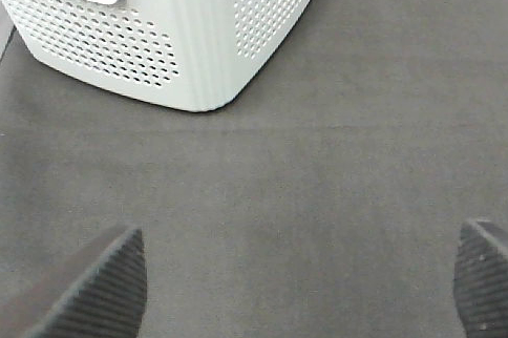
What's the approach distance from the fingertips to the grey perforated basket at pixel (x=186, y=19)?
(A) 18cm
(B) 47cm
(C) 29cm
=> (C)
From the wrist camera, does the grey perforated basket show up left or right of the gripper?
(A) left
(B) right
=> (A)
